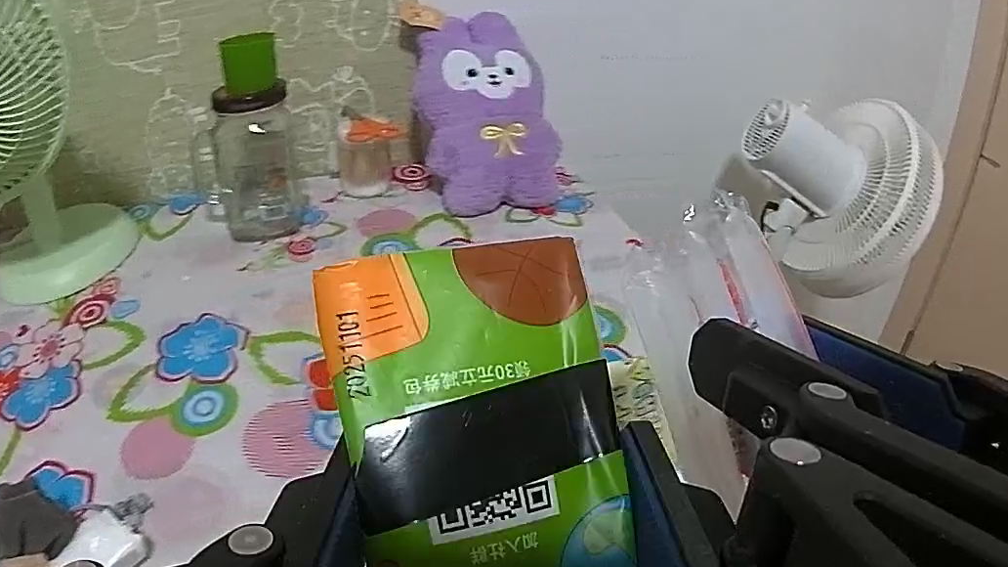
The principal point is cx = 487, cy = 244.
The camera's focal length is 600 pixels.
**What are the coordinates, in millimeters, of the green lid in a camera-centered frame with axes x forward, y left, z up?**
[463, 213, 175]

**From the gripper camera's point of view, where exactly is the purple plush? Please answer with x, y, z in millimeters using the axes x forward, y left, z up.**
[564, 4, 118]

